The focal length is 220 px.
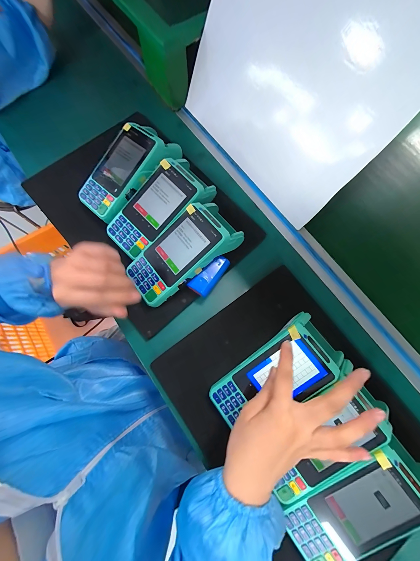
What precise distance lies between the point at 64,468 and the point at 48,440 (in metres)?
0.031

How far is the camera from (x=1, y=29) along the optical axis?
0.445 metres

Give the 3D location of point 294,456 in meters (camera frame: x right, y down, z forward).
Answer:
(0.083, 0.172, 0.218)

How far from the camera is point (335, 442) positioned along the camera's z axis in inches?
8.13

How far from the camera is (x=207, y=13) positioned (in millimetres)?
312

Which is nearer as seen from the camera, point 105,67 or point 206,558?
point 206,558

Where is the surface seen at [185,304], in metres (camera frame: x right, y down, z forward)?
(-0.038, 0.036, 0.335)

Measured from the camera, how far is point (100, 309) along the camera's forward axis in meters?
0.248

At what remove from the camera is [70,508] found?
7.40 inches

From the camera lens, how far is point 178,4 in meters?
0.527

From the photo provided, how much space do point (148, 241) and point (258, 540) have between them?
1.123 ft

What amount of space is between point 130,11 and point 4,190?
50.4 centimetres

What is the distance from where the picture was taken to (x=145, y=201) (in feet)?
1.077

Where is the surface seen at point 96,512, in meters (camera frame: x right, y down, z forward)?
(-0.107, 0.218, 0.209)

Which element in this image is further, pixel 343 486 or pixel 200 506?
pixel 343 486

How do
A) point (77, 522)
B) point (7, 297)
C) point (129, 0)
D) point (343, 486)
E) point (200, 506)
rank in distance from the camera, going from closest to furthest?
point (77, 522) < point (200, 506) < point (343, 486) < point (7, 297) < point (129, 0)

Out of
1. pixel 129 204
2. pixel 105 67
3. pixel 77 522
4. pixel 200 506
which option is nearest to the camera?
pixel 77 522

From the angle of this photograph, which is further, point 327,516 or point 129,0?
point 129,0

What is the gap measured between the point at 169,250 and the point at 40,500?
263mm

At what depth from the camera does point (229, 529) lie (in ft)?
0.640

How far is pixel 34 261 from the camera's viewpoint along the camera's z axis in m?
0.287

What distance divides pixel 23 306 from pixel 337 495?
428 millimetres

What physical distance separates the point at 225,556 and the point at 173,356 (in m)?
0.192
